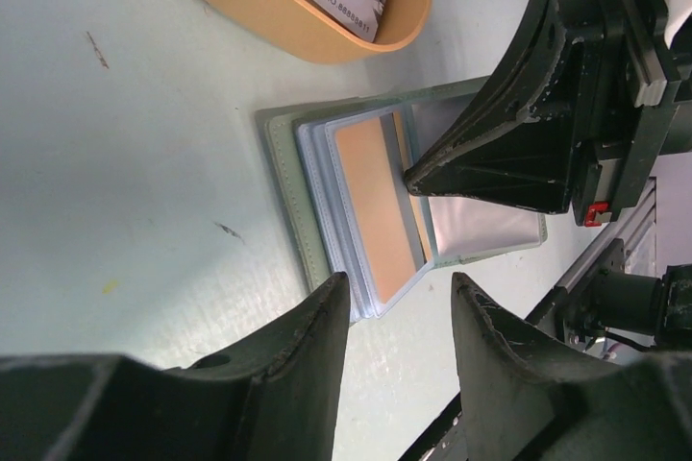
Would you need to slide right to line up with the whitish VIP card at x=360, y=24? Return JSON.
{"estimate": false}
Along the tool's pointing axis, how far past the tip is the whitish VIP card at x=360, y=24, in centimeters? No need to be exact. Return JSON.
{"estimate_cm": 10}
